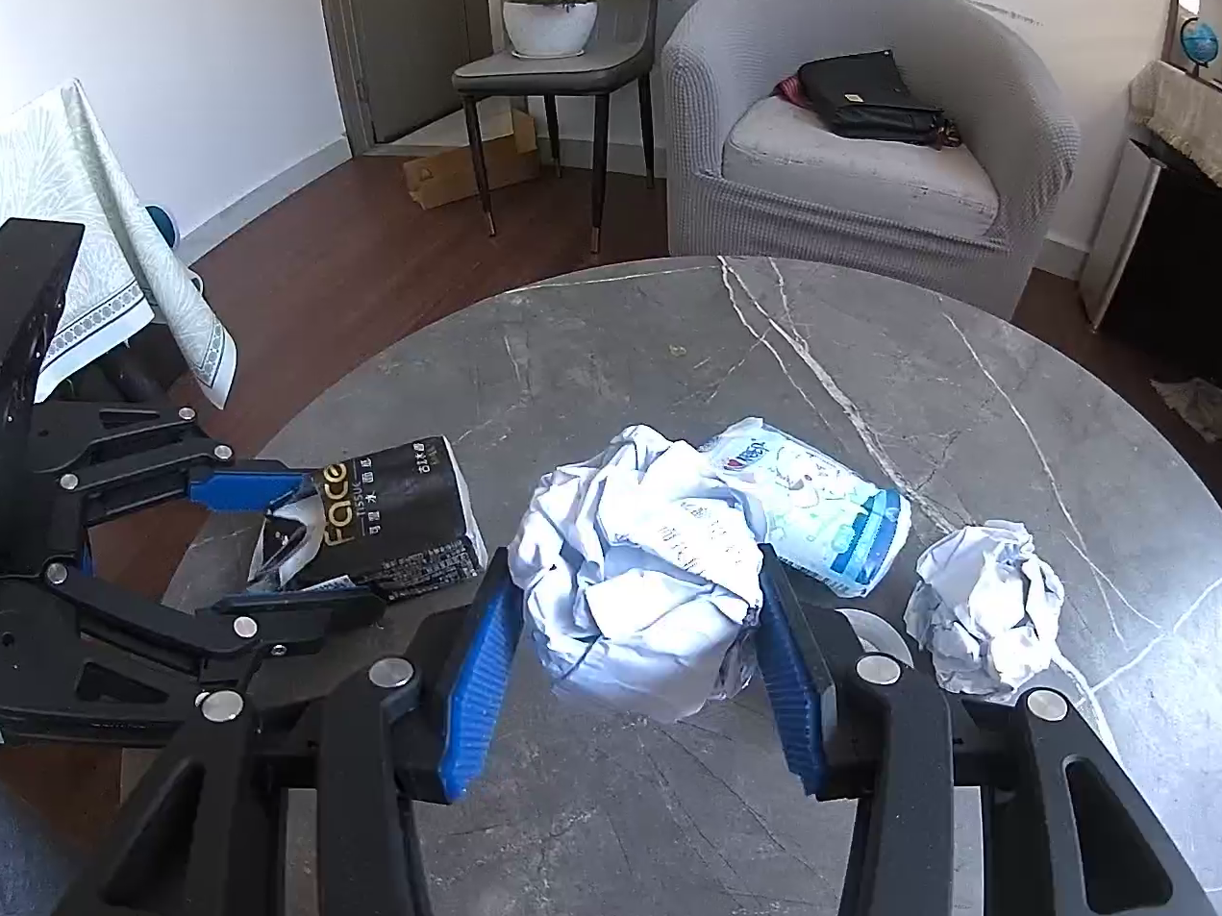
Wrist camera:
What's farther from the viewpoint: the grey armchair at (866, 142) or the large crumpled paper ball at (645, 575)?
The grey armchair
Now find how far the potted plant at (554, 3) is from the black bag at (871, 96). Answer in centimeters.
~68.3 cm
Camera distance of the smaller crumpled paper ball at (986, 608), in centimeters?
~13.6 cm
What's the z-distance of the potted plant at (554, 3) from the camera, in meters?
~1.034 m
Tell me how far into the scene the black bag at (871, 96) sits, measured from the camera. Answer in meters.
~0.975 m
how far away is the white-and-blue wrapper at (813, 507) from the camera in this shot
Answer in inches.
~6.7 in
